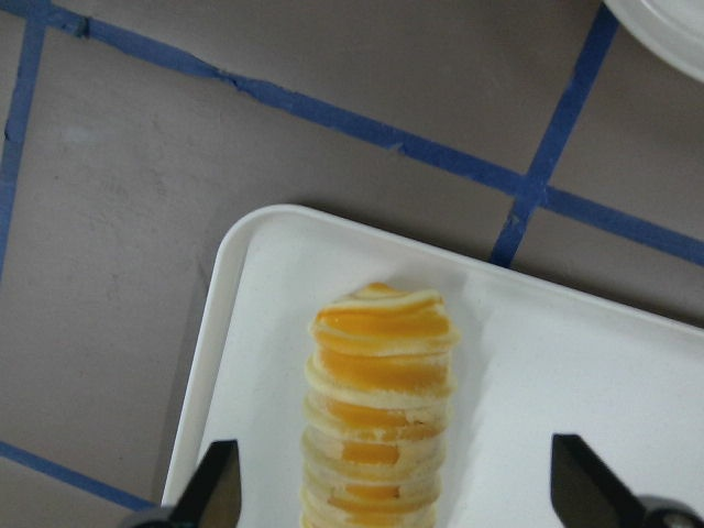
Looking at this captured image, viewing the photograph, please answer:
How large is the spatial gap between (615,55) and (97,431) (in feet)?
1.031

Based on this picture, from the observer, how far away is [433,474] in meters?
0.226

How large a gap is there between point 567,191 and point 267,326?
15.2cm

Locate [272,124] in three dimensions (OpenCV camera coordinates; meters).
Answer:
(-0.039, -0.061, 0.229)

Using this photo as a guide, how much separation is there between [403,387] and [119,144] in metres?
0.172

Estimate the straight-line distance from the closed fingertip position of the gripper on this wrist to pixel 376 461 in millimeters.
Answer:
60

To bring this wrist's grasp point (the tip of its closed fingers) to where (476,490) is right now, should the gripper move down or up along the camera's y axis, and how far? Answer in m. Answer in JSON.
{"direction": "down", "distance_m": 0.057}

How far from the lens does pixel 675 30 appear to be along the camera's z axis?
191 millimetres

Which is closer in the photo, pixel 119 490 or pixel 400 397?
pixel 400 397

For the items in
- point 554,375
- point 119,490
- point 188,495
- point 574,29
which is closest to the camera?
point 188,495

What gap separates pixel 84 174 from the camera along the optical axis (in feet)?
0.806

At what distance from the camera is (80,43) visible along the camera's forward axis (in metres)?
0.231

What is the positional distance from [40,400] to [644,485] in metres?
0.318

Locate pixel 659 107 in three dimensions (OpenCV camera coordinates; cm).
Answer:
(12.3, -6.3, 20.7)

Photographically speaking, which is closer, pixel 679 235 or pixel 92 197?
pixel 679 235

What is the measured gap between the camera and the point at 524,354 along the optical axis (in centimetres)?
23.8

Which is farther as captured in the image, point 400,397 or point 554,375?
point 554,375

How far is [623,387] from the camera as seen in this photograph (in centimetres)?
23.5

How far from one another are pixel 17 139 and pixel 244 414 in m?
0.176

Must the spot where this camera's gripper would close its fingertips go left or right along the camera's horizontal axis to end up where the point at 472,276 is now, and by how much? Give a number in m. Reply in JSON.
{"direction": "right", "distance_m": 0.041}

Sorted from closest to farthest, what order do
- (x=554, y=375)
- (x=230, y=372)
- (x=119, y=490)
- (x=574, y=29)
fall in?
(x=574, y=29), (x=554, y=375), (x=230, y=372), (x=119, y=490)

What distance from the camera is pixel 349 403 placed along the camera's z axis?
20.9 centimetres

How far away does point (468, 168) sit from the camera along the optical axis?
0.223 m

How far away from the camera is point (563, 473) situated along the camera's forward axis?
0.137 m

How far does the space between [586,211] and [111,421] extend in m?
0.265

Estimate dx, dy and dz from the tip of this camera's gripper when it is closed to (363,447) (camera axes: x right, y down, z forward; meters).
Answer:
(-0.009, 0.018, 0.054)

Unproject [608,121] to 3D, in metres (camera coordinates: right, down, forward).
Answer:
(0.104, -0.058, 0.211)
